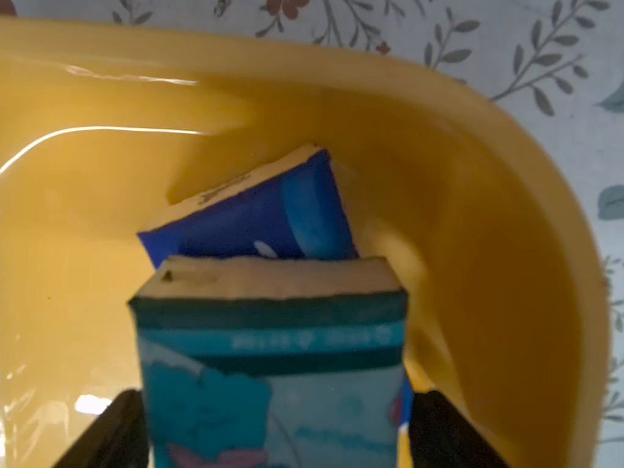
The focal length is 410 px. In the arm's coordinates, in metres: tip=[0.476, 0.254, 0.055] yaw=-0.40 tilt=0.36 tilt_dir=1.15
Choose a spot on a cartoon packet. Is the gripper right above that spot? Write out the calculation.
Cartoon packet: pixel (272, 343)
Spot straight below the gripper: (287, 411)
Offset right in the picture ≈ -0.004 m
Offset up in the picture ≈ 0.027 m
Picture right, in the arm's axes = (cos(yaw), sin(yaw)) = (cos(-0.40), sin(-0.40)) = (0.921, -0.389)
Picture up, in the arm's axes = (-sin(yaw), cos(yaw)) = (0.389, 0.921)
Move = offset right * picture right + offset up * picture up = -0.004 * (0.921, -0.389) + 0.027 * (0.389, 0.921) = (0.007, 0.026) m
New position = tip + move = (0.476, 0.254) + (0.007, 0.026) = (0.483, 0.280) m
Distance to move = sqrt(0.007^2 + 0.026^2) = 0.027 m
Lined up (within 0.02 m)? 0.027 >= 0.02, so no
